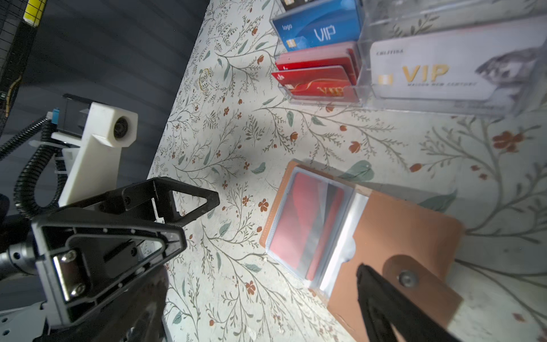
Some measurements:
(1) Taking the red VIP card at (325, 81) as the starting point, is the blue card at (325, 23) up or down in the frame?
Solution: up
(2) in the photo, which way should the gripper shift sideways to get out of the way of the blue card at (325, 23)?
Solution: left
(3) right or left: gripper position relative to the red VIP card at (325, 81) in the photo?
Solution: left
